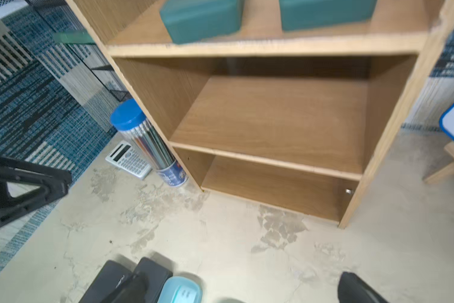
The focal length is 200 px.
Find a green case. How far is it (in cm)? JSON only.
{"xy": [309, 9], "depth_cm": 15.2}
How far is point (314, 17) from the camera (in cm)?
15.6
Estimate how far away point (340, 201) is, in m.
0.39
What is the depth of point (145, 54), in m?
0.22
